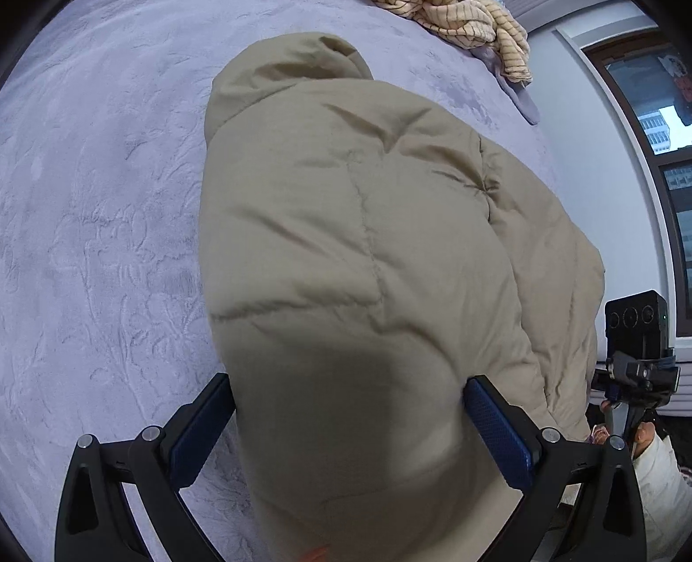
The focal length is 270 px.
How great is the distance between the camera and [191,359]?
0.505 feet

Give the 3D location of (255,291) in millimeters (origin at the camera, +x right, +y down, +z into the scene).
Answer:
(-34, 4, 100)

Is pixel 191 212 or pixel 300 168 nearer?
pixel 300 168

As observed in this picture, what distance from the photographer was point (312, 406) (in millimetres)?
98

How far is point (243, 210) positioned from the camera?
0.108 meters

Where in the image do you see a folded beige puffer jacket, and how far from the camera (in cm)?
[369,260], 10.8 cm

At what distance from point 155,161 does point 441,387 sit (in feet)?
0.716

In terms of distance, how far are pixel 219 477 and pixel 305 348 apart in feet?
0.455

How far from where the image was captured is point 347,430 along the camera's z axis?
99 millimetres

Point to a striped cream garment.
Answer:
(471,26)

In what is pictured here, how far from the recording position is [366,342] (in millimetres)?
103

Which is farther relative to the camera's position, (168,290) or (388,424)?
(168,290)

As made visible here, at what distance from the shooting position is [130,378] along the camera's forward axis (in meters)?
0.131

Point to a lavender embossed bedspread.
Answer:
(95, 242)

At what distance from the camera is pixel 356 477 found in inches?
3.81

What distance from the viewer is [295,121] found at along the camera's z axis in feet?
0.398

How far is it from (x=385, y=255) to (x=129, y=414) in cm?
19.0

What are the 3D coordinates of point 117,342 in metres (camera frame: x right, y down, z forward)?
(-0.152, 0.038, 0.131)

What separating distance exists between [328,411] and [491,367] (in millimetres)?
90

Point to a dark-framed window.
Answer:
(657, 141)
